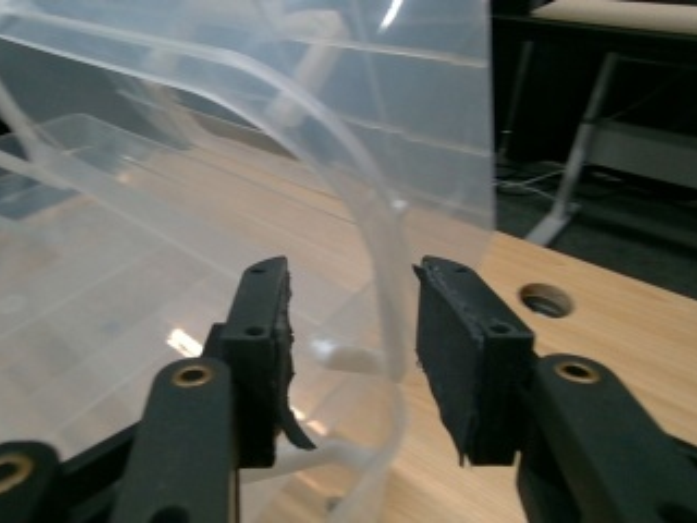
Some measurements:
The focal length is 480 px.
Q1. What's the distance from my viewpoint to point (495, 373) in centimetres?
A1. 7.5 centimeters

Q2. how far away is point (234, 310) from the camera in this shot
Use centimetres.
A2. 8.0 centimeters

Q3. Estimate how far from the lens point (508, 480) is. Use centimetres.
A3. 31.4 centimeters

Q4. Tell me how far into the scene point (691, 306) sits, measured from the camera. Use centimetres.
A4. 45.8 centimeters

Q5. What distance separates point (667, 345) from the camera in centimetres?
A5. 41.7 centimeters

Q6. the depth at point (617, 236) in centimetres?
A6. 170.2 centimeters

